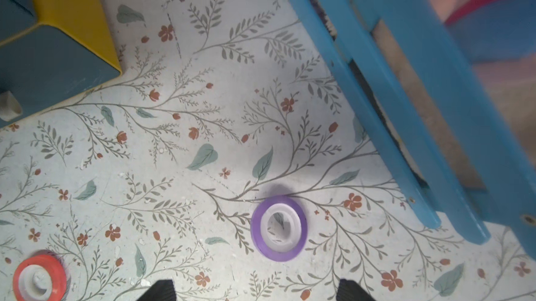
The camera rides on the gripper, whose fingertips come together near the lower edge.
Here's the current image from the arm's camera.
Question: Is 6 cm more than the distance from the fingertips to the purple tape roll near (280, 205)?
Answer: No

